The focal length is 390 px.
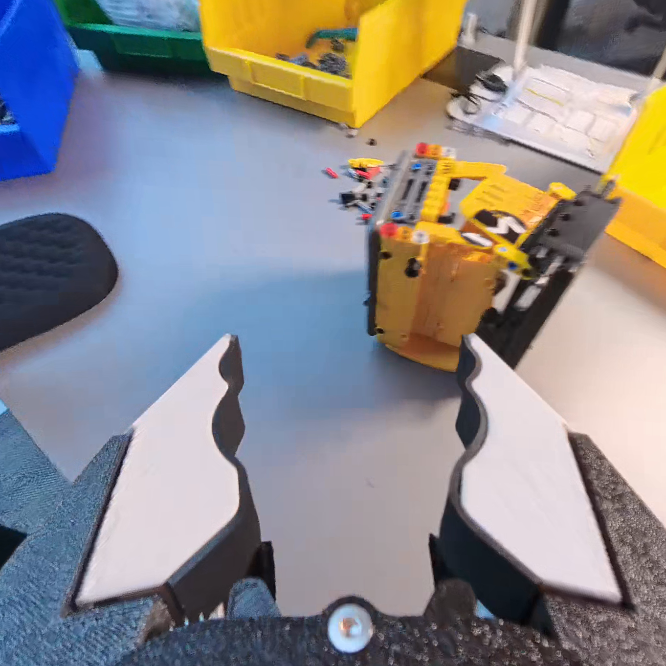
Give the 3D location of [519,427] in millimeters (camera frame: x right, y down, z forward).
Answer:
(43, 23, 86)

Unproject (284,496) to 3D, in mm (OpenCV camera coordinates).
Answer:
(-28, 98, 223)

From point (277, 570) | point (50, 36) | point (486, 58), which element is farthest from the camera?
point (486, 58)

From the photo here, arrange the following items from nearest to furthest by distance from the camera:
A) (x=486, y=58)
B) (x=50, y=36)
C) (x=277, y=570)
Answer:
(x=277, y=570) < (x=50, y=36) < (x=486, y=58)

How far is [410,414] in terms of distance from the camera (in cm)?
25.1

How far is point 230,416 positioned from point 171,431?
1.4 cm

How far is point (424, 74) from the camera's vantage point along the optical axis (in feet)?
1.827

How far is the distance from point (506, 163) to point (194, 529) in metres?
0.461

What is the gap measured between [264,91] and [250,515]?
546 millimetres

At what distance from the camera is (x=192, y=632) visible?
0.048 m

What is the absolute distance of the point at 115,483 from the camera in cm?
7.6

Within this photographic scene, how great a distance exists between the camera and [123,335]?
0.307 metres

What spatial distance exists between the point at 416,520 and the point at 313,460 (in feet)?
0.229

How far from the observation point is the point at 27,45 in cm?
44.7

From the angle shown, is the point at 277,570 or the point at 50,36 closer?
the point at 277,570

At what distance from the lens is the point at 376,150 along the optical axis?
1.473 feet

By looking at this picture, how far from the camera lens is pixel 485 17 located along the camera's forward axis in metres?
2.586

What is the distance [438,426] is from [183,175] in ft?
1.194

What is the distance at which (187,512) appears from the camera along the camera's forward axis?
6.9 cm

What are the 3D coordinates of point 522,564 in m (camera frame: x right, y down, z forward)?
(0.030, 0.037, 0.057)

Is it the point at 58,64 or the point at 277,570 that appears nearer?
the point at 277,570

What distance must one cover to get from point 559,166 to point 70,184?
0.500m

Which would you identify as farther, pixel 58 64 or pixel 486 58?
pixel 486 58
